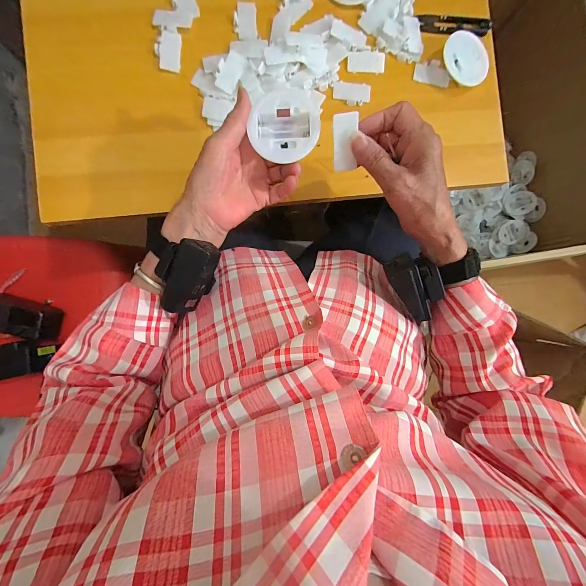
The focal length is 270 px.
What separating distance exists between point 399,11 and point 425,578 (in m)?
0.54

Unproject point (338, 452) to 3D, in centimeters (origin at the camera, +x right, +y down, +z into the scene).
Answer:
(2.6, 8.9, 15.2)

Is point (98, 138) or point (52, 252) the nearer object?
point (98, 138)

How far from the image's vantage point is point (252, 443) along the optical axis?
158mm

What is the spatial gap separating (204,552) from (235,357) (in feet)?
0.43

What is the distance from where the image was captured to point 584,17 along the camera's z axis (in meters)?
0.59

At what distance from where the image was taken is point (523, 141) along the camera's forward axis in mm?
779

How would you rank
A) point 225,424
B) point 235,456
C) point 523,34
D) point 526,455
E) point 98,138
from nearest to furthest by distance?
point 235,456
point 225,424
point 526,455
point 98,138
point 523,34

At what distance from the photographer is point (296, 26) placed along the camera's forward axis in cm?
34.3

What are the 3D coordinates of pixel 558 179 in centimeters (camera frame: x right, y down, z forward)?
(67.0, -28.5, 68.4)

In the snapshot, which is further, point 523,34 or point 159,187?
point 523,34

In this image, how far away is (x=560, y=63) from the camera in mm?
654

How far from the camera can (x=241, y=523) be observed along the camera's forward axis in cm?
13.0

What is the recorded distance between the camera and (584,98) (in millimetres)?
613

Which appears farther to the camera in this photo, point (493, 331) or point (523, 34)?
point (523, 34)

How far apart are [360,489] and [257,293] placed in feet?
0.59

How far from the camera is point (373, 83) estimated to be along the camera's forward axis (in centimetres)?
35.0

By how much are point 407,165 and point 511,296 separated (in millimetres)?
976

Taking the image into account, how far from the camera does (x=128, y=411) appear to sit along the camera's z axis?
0.23 meters

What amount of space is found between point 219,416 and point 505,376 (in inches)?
10.28

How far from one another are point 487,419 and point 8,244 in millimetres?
831

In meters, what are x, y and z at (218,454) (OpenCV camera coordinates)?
(-0.042, 0.092, 0.154)

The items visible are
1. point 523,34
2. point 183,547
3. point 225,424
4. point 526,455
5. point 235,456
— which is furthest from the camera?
point 523,34
